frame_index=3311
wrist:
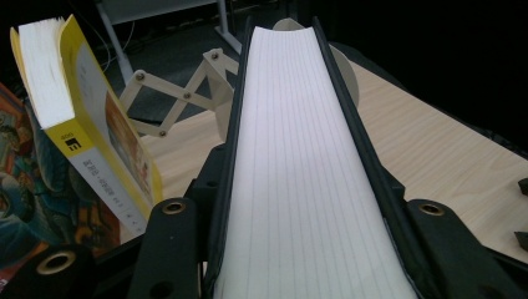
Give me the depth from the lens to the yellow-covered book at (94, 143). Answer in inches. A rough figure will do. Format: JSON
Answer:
{"estimate_in": 6}
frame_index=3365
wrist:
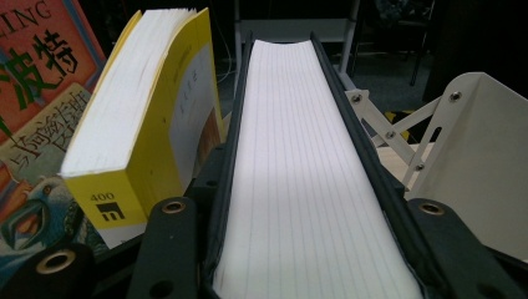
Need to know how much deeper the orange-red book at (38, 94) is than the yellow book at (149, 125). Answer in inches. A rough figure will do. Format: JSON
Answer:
{"estimate_in": 2}
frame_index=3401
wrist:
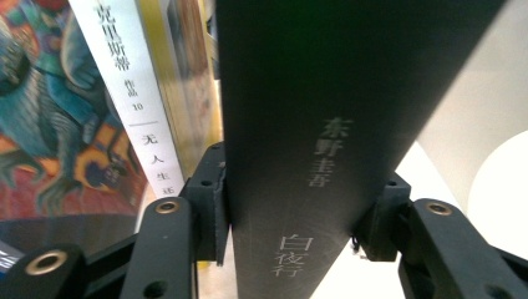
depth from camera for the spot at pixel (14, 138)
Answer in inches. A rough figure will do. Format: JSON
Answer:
{"estimate_in": 4}
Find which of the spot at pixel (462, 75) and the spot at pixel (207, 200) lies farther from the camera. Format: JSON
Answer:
{"estimate": "spot at pixel (462, 75)"}
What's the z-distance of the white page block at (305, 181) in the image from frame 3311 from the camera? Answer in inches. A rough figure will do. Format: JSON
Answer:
{"estimate_in": 3}
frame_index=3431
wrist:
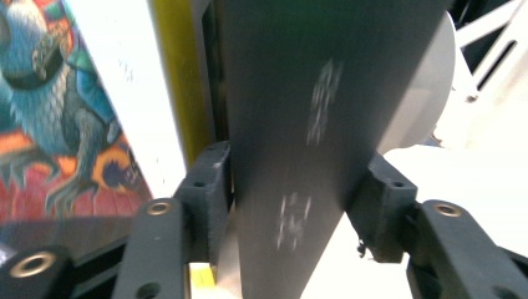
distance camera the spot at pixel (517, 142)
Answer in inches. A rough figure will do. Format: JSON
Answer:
{"estimate_in": 8}
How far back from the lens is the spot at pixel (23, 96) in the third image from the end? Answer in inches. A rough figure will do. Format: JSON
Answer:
{"estimate_in": 5}
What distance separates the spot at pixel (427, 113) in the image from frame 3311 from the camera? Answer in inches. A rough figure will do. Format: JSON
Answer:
{"estimate_in": 18}
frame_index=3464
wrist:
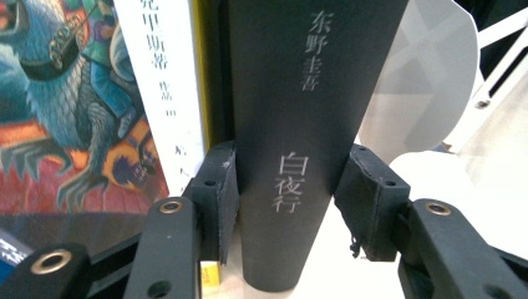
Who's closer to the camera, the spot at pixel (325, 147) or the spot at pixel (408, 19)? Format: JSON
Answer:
{"estimate": "spot at pixel (325, 147)"}
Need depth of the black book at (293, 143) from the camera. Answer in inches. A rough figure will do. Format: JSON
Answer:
{"estimate_in": 3}
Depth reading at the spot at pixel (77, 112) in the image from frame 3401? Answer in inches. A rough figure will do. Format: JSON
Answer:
{"estimate_in": 6}
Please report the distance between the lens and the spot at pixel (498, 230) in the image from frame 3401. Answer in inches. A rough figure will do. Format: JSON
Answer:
{"estimate_in": 9}
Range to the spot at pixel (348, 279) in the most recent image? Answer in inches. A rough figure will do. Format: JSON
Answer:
{"estimate_in": 7}
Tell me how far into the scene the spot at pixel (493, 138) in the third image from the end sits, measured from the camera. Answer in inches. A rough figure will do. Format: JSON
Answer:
{"estimate_in": 12}
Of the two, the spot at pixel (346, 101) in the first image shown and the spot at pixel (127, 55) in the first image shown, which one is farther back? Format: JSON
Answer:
{"estimate": "spot at pixel (127, 55) in the first image shown"}
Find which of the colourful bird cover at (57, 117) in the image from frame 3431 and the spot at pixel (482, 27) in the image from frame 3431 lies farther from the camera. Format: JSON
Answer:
{"estimate": "spot at pixel (482, 27) in the image from frame 3431"}
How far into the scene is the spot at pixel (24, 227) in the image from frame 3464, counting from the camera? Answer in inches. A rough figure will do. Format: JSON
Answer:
{"estimate_in": 4}
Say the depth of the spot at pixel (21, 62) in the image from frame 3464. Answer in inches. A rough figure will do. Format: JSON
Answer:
{"estimate_in": 4}
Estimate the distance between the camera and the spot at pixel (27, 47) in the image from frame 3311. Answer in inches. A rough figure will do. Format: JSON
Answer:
{"estimate_in": 7}
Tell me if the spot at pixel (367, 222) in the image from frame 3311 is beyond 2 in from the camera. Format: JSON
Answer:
{"estimate": true}
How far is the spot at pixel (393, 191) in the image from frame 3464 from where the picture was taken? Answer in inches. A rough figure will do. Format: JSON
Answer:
{"estimate_in": 3}
